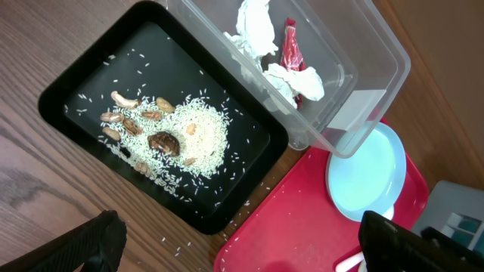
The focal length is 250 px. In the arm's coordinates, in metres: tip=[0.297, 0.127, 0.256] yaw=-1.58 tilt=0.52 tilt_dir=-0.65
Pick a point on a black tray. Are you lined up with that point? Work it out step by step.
Black tray: pixel (185, 70)
Where the gripper would land: (180, 152)
Gap right in the image ≈ 0.007 m
Gap up in the image ≈ 0.114 m
Image right, in the arm's axes = (cos(yaw), sin(yaw)) = (cos(-1.58), sin(-1.58)) = (-0.009, -1.000)
Image up, in the arm's axes = (-sin(yaw), cos(yaw)) = (1.000, -0.009)
Move = gap right * image right + gap up * image up = 0.007 * (-0.009, -1.000) + 0.114 * (1.000, -0.009) = (0.114, -0.008) m
Target = tip + move = (0.297, 0.127) + (0.114, -0.008) = (0.411, 0.119) m
Distance to move = sqrt(0.114^2 + (-0.008)^2) = 0.114 m
Lined up (within 0.02 m)? 0.114 >= 0.02, so no
